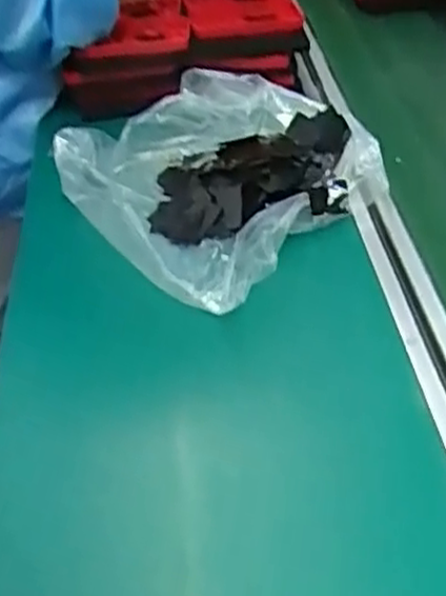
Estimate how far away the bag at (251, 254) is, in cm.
71.9
